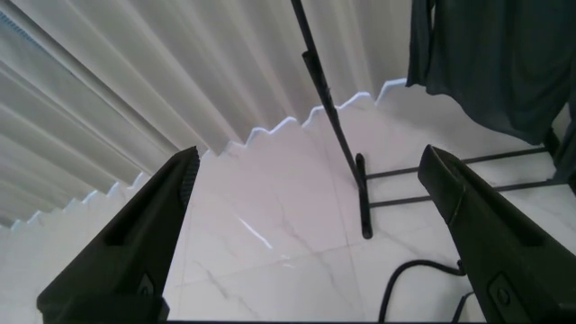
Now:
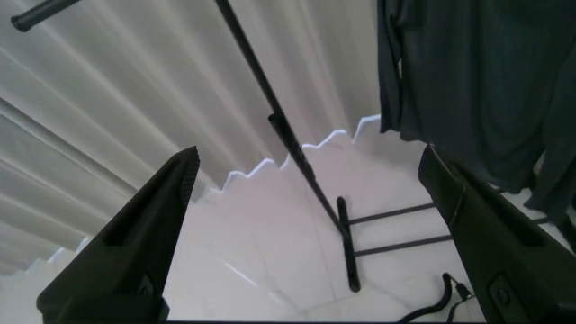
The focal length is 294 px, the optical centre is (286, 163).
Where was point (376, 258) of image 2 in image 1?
[390, 210]
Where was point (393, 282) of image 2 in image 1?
[405, 231]
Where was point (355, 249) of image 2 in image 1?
[370, 201]
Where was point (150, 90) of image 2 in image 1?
[185, 37]
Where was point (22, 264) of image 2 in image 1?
[59, 202]
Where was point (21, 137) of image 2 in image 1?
[65, 77]
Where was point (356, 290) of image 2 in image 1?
[369, 237]
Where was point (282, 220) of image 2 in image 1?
[301, 173]
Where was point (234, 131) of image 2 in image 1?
[261, 86]
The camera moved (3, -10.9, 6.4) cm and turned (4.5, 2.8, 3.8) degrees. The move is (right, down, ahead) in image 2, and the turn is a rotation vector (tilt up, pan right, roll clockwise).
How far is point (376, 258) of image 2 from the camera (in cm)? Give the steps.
Match in image 1: (390, 210)
Lens distortion: small
Without the rotation = (390, 210) rotated by (-4.5, -2.8, -3.8) degrees = (379, 226)
Disparity in y = 226 - 258 = -32 px
Pixels from centre = 226 - 163 = 63 px
Depth = (focal length * move down - pixels from centre * move ahead) / disparity = (294 * (-10.9) - 63 * 6.4) / (-32) = (-3204.6 - 403.2) / (-32) = -3607.8 / (-32) = 112.7 cm
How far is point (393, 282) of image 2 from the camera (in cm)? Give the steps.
Match in image 1: (405, 231)
Lens distortion: small
Without the rotation = (405, 231) rotated by (-4.5, -2.8, -3.8) degrees = (396, 247)
Disparity in y = 247 - 282 = -35 px
Pixels from centre = 247 - 163 = 84 px
Depth = (focal length * move down - pixels from centre * move ahead) / disparity = (294 * (-10.9) - 84 * 6.4) / (-35) = (-3204.6 - 537.6) / (-35) = -3742.2 / (-35) = 106.9 cm
